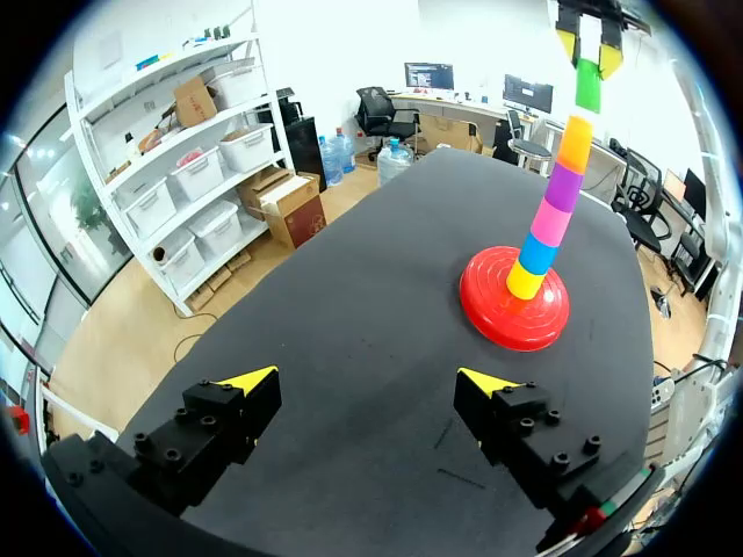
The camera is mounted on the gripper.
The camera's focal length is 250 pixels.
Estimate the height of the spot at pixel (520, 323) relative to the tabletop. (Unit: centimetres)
2.3 centimeters.
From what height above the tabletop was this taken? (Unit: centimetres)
26.3 centimeters.
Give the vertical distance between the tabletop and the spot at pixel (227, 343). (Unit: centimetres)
0.0 centimeters.
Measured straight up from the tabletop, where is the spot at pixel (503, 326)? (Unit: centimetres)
2.2 centimeters.
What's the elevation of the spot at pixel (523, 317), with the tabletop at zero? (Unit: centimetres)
2.3 centimeters.
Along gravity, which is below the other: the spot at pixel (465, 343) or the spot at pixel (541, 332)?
The spot at pixel (465, 343).
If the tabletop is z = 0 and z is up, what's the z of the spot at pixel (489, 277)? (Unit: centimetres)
2.5 centimeters.
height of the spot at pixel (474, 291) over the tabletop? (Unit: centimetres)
2.4 centimeters.
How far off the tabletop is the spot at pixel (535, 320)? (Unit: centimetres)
2.3 centimeters.
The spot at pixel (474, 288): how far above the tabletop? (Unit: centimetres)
2.5 centimeters.
